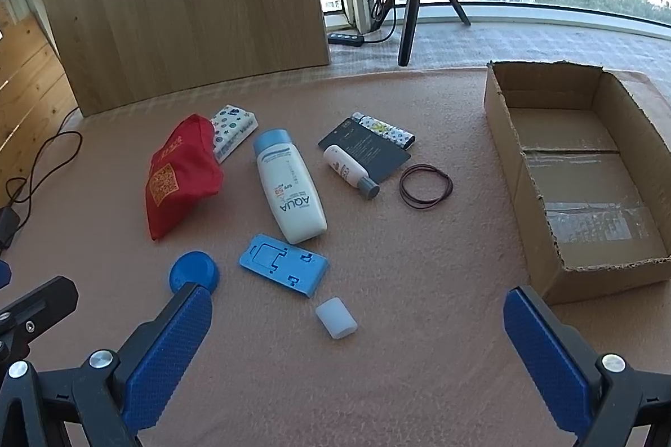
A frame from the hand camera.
> If the fingers spread to 0.062 meters, is the small white bottle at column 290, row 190 narrow enough for them?
A) Yes
B) No
A
> To put the cardboard box at column 609, row 215 where the small white bottle is, should it go right or left in the photo?
A) right
B) left
B
